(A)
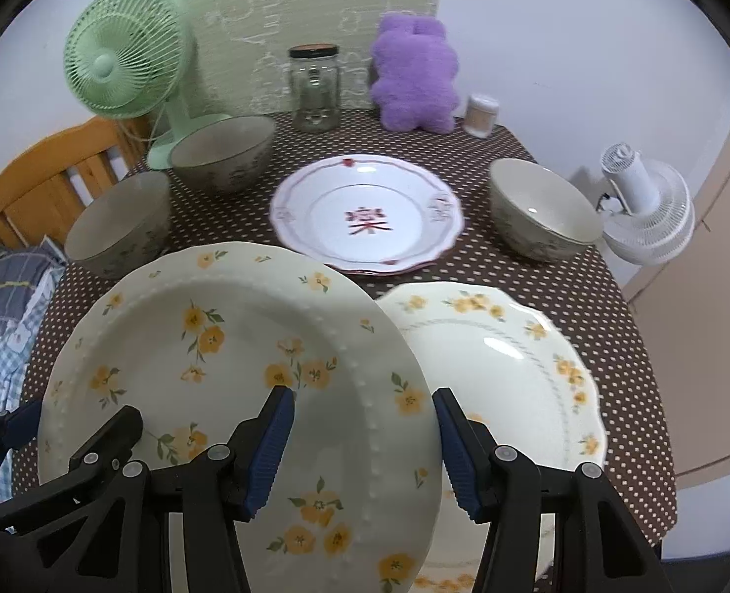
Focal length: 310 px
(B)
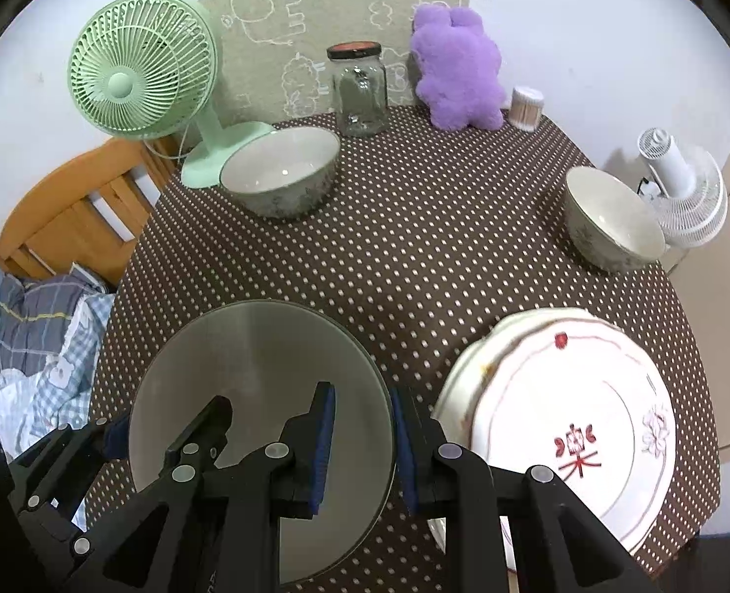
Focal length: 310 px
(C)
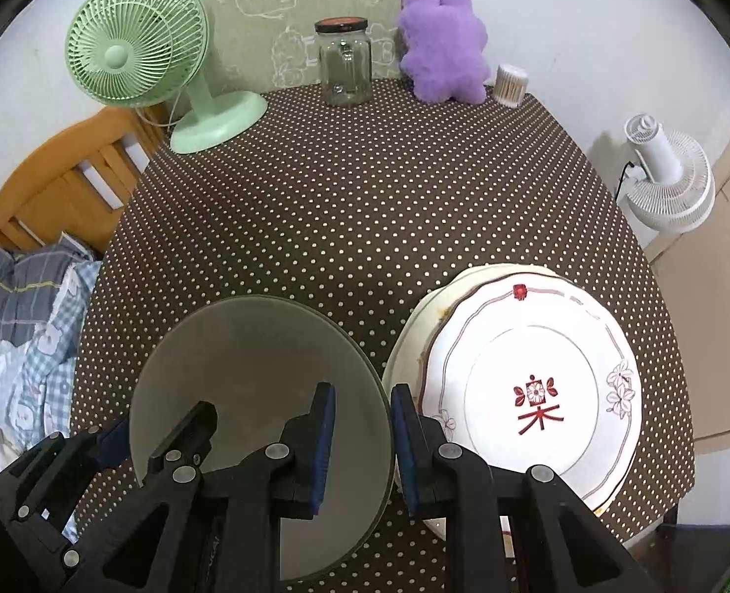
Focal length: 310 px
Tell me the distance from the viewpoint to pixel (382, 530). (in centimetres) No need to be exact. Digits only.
16
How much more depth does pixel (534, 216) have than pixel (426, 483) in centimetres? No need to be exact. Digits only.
21
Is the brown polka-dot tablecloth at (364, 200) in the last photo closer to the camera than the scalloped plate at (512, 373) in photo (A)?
Nope
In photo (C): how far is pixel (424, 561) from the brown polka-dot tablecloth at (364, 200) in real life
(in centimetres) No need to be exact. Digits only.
31
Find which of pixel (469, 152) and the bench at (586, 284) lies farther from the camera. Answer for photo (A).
pixel (469, 152)
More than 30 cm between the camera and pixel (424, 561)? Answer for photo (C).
Nope
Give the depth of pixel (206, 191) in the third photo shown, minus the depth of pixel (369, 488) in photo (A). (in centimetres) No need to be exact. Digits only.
23
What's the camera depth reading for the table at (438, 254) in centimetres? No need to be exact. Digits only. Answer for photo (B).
27
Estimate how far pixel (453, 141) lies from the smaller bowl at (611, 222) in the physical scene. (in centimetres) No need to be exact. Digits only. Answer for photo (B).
23
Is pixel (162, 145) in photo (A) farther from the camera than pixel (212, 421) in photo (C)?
Yep
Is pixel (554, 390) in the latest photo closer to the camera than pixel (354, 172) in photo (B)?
Yep
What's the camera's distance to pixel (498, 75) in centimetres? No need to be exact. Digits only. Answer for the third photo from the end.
42
